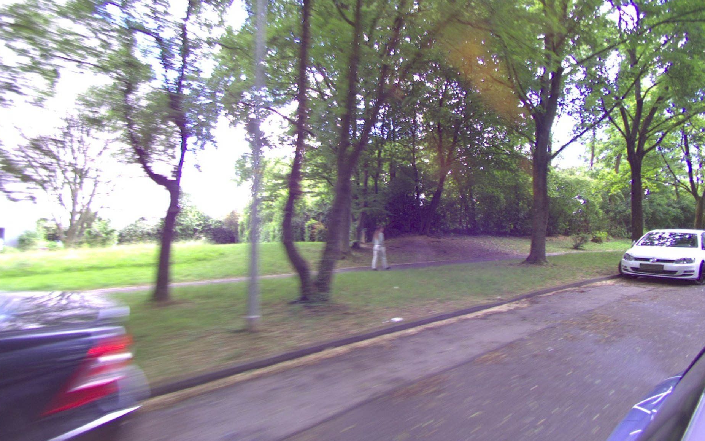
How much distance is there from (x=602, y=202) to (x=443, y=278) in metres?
30.8

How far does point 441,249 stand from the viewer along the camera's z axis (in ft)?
67.1

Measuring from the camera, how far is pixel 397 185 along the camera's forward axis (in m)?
24.2

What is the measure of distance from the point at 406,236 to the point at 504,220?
31.6 ft

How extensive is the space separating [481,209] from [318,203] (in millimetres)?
13523

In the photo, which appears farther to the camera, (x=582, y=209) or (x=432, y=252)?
(x=582, y=209)

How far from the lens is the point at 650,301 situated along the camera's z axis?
768cm

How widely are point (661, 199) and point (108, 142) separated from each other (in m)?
44.0

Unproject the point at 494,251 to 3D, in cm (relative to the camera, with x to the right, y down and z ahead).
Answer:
(821, 173, 2201)

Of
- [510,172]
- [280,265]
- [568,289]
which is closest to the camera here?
[568,289]

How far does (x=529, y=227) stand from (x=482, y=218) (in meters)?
4.56

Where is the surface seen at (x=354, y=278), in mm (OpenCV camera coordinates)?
(51, 1411, 9535)

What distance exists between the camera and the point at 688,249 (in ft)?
34.4

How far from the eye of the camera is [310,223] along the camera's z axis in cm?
2598

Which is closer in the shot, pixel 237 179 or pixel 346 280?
pixel 346 280

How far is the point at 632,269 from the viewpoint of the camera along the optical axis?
1114 cm

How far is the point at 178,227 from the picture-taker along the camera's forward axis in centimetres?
683

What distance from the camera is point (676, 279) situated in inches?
427

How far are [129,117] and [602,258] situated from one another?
1684 centimetres

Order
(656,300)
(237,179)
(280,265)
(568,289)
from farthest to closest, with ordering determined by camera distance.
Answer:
(237,179) → (280,265) → (568,289) → (656,300)

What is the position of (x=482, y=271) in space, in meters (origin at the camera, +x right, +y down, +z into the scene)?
(3.94, 1.47, 11.58)

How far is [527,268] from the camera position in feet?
38.0

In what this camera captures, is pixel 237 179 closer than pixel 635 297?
No
